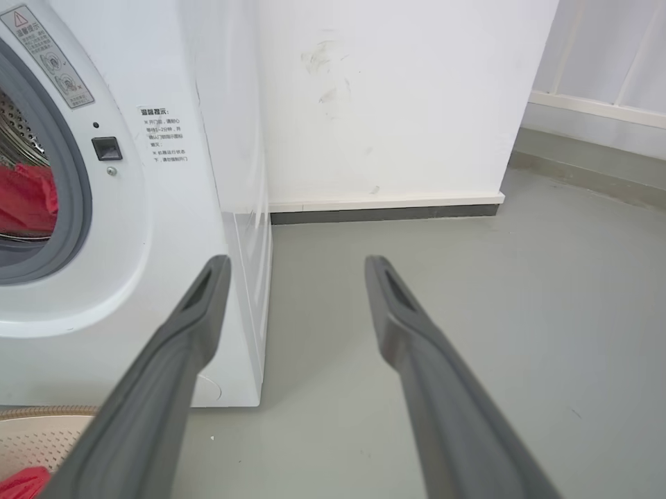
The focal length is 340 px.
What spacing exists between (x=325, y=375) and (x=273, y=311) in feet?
0.642

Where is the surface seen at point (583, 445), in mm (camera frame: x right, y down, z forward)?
(389, 306, 564)

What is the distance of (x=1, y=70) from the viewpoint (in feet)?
0.788

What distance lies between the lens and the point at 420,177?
0.978 meters

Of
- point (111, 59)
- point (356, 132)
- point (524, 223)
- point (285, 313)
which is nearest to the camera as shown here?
point (111, 59)

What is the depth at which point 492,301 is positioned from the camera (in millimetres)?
805

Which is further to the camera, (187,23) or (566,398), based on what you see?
(566,398)

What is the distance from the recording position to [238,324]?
42.9cm

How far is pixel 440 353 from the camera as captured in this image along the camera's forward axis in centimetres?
8.1

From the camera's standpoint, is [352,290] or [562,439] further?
[352,290]

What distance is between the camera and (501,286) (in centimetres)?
84.5

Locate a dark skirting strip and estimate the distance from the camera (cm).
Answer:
(386,212), 103.4 cm

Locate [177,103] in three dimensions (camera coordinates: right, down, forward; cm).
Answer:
(-12.3, -11.7, 25.8)

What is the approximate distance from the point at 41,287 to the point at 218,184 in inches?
11.34

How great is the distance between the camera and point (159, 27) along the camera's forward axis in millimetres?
225

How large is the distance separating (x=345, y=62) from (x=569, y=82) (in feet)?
2.989

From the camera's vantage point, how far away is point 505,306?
0.793 meters

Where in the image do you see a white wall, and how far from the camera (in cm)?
(392, 98), 83.8 cm

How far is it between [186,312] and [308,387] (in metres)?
0.596
